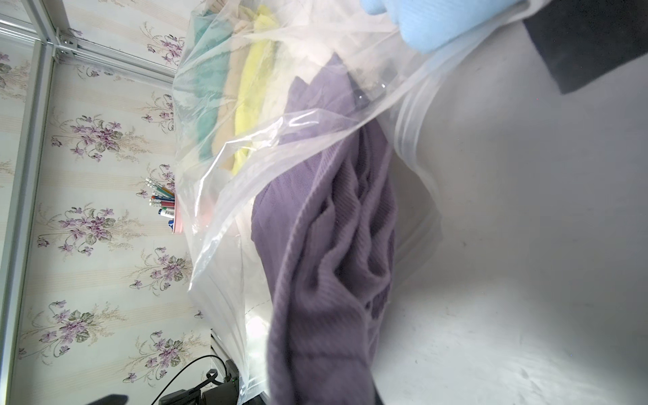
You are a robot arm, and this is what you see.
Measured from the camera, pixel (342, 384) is 6.3cm away.
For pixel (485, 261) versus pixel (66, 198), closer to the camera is pixel (485, 261).
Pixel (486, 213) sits 12.6cm from the camera.
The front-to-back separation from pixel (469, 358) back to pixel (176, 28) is 45.2cm.
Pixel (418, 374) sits 15.4cm from the camera.
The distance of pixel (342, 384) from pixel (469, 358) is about 10.9cm.
